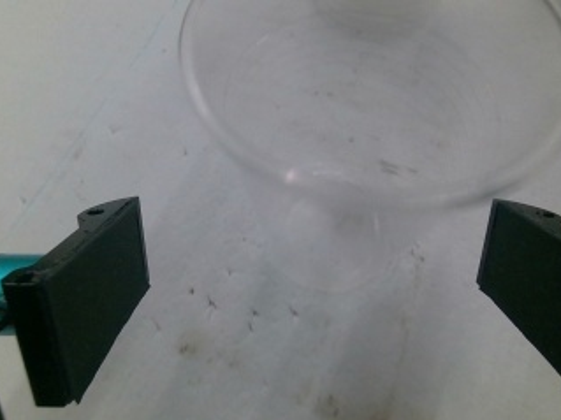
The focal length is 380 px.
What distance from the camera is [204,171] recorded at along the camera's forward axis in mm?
164

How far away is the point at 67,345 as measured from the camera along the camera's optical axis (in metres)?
0.066

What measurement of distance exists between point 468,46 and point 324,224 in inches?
4.92

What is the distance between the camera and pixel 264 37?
19.8cm

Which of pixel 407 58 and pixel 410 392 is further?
pixel 407 58

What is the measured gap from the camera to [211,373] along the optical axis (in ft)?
0.429

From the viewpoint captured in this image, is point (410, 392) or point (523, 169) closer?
point (410, 392)

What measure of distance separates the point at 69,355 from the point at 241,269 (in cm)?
8.3

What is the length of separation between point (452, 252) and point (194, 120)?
0.408 feet

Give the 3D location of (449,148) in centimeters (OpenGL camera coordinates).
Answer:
(7.4, 2.7, -16.8)

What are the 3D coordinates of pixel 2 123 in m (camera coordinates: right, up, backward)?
(-0.130, 0.040, -0.176)

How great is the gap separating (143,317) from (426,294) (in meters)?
0.105

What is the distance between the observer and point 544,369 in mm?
131

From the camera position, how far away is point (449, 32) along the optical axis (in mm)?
198

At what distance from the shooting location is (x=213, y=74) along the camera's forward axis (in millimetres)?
188

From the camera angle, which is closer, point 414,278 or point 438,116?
point 414,278

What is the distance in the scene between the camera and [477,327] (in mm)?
137

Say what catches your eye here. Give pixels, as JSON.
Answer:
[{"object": "single clear cup", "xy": [384, 106]}]
